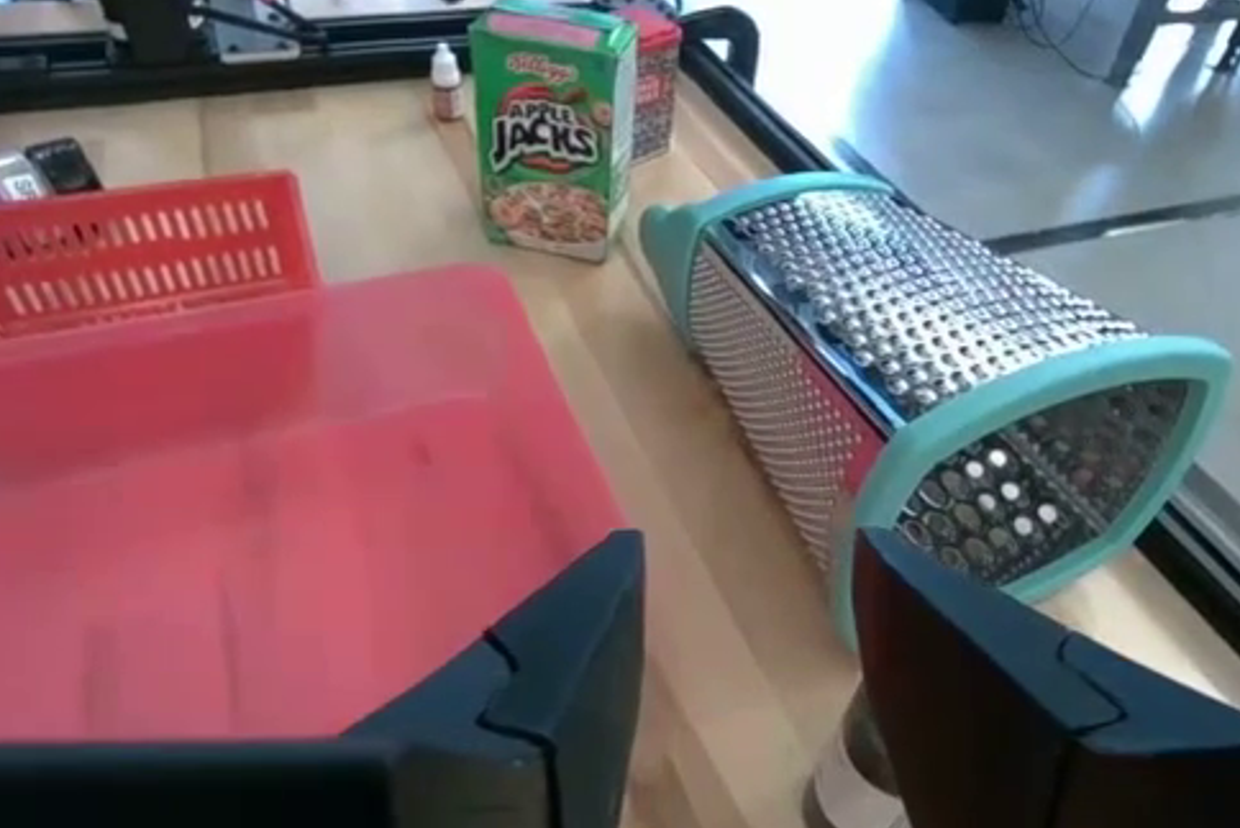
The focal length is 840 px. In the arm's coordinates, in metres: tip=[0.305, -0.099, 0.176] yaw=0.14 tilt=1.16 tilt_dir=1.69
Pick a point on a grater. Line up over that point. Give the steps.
Grater: at (923, 372)
Going straight down, the gripper lands: below the picture
Offset right in the picture ~ 0.068 m
Offset up in the picture ~ 0.136 m
Picture right, in the arm's axes = (cos(yaw), sin(yaw)) = (cos(0.14), sin(0.14)) = (0.990, 0.140)
Picture up, in the arm's axes = (-sin(yaw), cos(yaw)) = (-0.140, 0.990)
Move = offset right * picture right + offset up * picture up = 0.068 * (0.990, 0.140) + 0.136 * (-0.140, 0.990) = (0.048, 0.144) m
Goal = tip + move = (0.305, -0.099) + (0.048, 0.144) = (0.353, 0.045) m
Distance to move = sqrt(0.048**2 + 0.144**2) = 0.152 m
Lined up before the move (within 0.02 m)? 0.152 >= 0.02, so no
